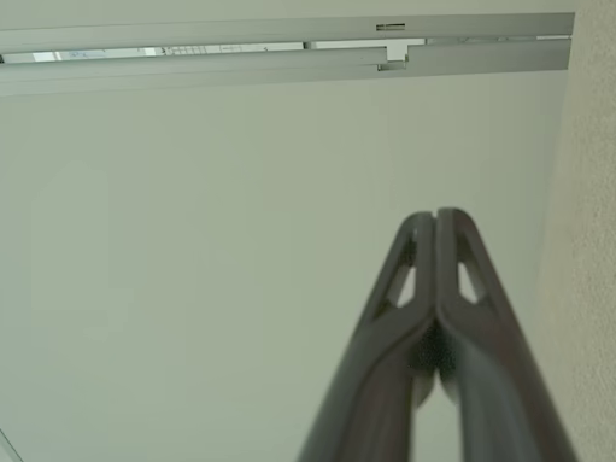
[INFO] farther item, pixel column 260, row 28 vs pixel column 230, row 186: pixel column 230, row 186
[INFO] additional distance pixel column 332, row 310 beyond pixel column 580, row 415 (metres): 0.587
[INFO] deeper object, pixel column 500, row 29 vs pixel column 381, row 189: pixel column 381, row 189
[INFO] pixel column 430, row 110 camera distance (metres): 0.743
[INFO] Euclidean distance pixel column 260, row 28 to pixel column 381, row 189 (metres): 0.268
[INFO] pixel column 430, row 110 to pixel column 500, row 29 dist (metres): 0.133
